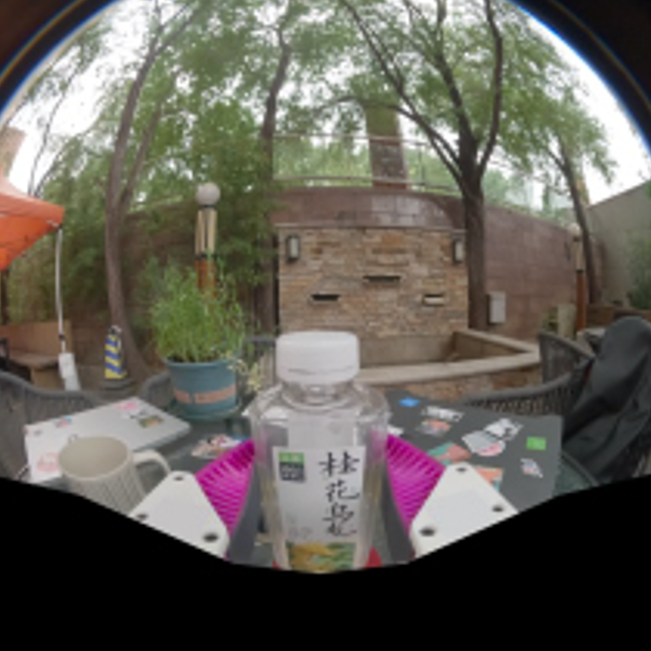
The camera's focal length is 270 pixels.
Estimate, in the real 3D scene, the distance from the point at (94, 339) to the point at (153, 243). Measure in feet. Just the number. 5.9
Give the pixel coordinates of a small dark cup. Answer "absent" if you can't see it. absent
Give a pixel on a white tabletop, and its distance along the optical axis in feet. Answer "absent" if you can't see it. absent
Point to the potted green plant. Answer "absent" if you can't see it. (196, 339)
